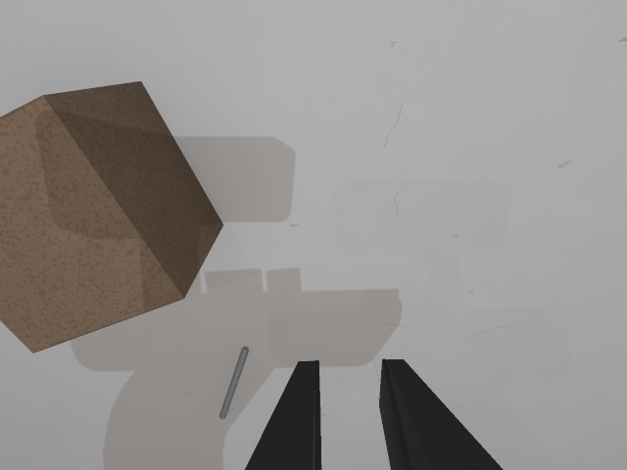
1. Is pixel (485, 320) at less than 0.3 m from the camera? Answer in JSON.
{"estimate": true}
2. Report the depth value at the box at (95, 214). (Unit: m) Answer in JSON.
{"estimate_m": 0.109}
3. What's the depth to pixel (519, 263) in m? Answer in JSON.
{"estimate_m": 0.187}
4. Looking at this photo, what's the depth of pixel (462, 288) in m? Answer in JSON.
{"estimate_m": 0.194}
